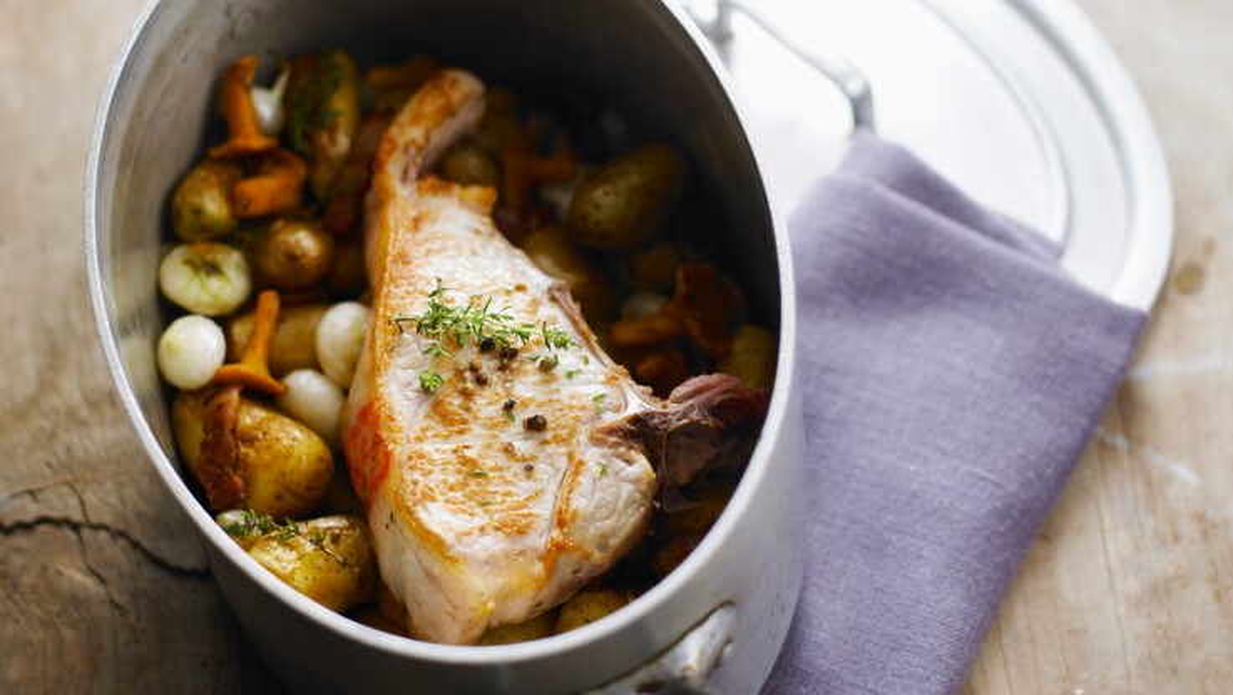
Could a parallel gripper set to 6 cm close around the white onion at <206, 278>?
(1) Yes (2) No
(1)

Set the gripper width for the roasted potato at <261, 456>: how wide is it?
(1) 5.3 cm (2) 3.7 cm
(2)

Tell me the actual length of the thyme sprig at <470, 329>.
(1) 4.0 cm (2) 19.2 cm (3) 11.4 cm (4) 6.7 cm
(4)

